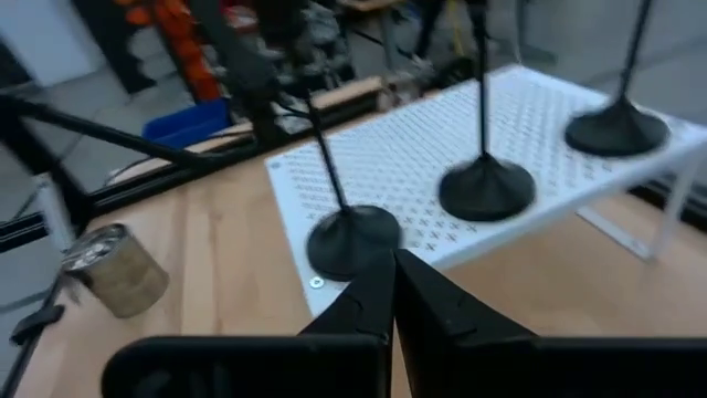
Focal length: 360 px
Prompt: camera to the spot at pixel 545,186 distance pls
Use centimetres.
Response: 25.6

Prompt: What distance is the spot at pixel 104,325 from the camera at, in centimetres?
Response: 43.8

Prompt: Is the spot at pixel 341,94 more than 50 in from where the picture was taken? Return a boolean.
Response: false

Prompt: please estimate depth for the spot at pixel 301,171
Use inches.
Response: 13.7

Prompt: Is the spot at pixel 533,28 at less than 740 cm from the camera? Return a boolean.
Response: true

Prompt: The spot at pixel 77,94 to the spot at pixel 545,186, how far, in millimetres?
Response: 5338

